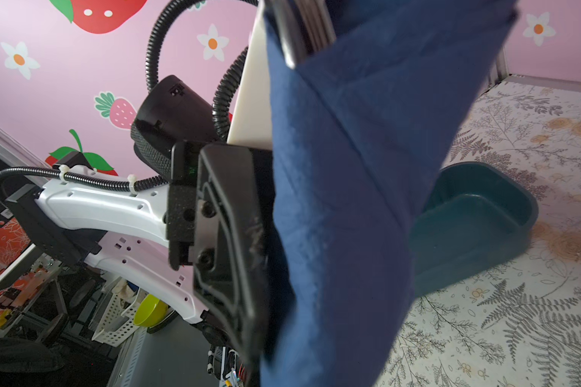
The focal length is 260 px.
How far is it, along the gripper's heading, from the fingertips to the dark teal oblong plastic tub at (470, 233) in millimetres? No need to be exact. Number only.

282

In this wrist-cam shot, is the dark teal oblong plastic tub at (470, 233) on the left or the right side of the fingers?

right

